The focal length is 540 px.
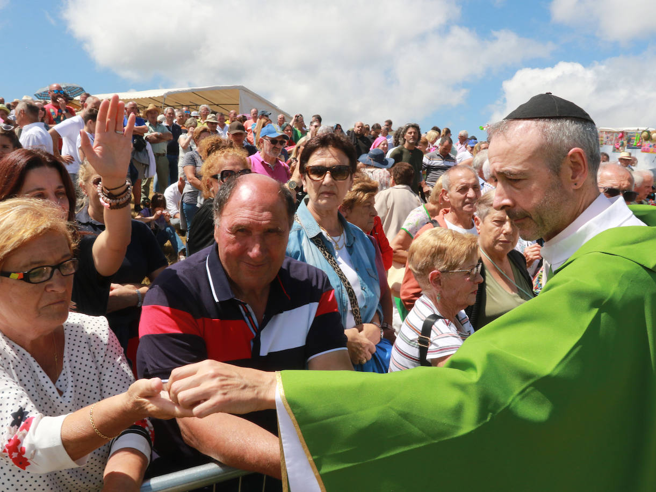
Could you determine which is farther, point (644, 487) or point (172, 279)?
point (172, 279)

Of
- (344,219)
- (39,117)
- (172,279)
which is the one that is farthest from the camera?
(39,117)

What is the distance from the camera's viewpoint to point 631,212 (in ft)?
6.26

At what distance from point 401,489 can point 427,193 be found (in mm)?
8402

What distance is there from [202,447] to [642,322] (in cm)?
160

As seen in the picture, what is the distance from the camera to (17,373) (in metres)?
1.97

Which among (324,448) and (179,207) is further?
(179,207)

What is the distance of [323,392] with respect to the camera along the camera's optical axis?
61.1 inches

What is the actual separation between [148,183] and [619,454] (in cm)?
1105

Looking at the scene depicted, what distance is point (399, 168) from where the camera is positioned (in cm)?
731

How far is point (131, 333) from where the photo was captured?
134 inches

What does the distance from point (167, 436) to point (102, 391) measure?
1.17ft

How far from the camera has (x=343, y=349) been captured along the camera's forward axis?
2.55 metres

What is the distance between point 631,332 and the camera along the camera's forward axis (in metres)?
1.55

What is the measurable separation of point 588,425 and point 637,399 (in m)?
0.18

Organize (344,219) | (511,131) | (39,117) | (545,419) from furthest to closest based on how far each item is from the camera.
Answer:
(39,117)
(344,219)
(511,131)
(545,419)

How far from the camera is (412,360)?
118 inches

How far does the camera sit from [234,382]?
63.6 inches

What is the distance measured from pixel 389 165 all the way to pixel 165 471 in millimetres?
6892

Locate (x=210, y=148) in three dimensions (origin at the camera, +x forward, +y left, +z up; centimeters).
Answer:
(517, 113, 93)

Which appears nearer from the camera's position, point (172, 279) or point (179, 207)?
point (172, 279)

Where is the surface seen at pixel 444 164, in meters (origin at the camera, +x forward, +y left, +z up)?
(10.14, -2.20, 1.55)

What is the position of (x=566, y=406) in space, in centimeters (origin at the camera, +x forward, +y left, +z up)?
(149, -67, -45)
